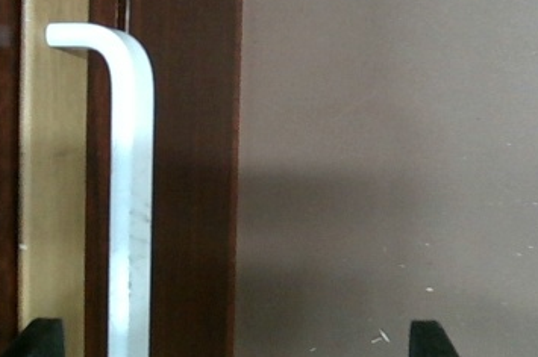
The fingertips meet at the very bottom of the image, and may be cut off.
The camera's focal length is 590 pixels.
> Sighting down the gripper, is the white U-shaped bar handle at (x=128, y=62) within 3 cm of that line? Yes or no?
no
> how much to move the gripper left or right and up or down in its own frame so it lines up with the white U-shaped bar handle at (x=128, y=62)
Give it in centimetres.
left by 3.3 cm / up by 8.1 cm
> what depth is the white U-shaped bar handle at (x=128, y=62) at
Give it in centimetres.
17.4 cm
